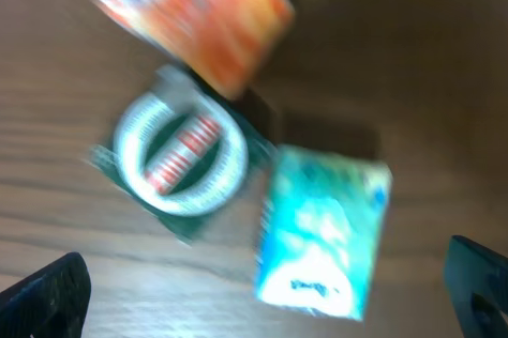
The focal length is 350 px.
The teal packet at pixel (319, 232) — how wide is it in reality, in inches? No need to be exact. Around 2in.
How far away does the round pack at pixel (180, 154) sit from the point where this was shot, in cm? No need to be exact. Around 16cm.
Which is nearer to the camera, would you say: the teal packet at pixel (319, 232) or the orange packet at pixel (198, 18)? The orange packet.
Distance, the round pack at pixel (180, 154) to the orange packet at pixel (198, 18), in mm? Around 60mm.
